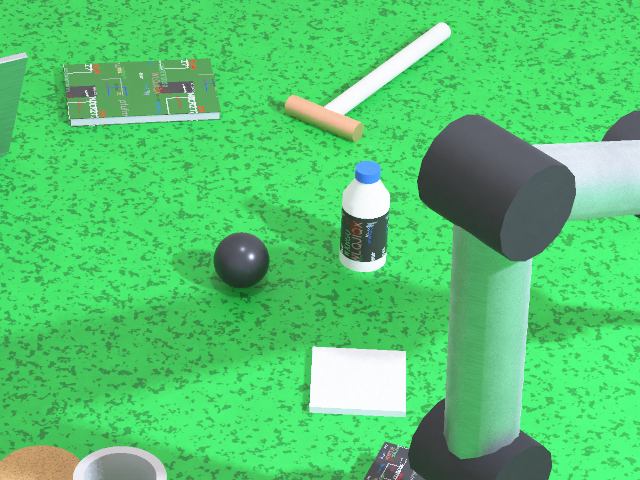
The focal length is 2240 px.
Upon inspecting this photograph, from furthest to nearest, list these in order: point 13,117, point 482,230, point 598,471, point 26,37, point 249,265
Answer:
1. point 26,37
2. point 13,117
3. point 249,265
4. point 598,471
5. point 482,230

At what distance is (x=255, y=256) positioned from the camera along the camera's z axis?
2637 mm

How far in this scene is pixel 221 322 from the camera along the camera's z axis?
103.16 inches

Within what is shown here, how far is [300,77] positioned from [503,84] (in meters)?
0.278

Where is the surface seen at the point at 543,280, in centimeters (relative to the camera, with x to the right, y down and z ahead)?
(27.0, 4.9, 271.1)

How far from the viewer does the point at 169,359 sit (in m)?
2.561

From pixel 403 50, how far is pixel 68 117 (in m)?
0.475

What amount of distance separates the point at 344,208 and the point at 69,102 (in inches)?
19.18

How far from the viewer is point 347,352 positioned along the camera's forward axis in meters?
2.570

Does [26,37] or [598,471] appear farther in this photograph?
[26,37]

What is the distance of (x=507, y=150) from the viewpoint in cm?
199.3

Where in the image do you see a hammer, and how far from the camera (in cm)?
[364,88], 300.8 cm

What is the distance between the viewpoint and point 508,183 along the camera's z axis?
1.967 metres

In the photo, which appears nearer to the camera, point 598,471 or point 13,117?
point 598,471

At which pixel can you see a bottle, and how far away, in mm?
(364, 220), 2666 mm

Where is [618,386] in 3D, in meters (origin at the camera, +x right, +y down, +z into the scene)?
(0.340, 0.167, 2.552)

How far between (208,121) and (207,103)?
2.7cm

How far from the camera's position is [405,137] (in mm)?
2956

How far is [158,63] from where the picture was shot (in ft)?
10.034
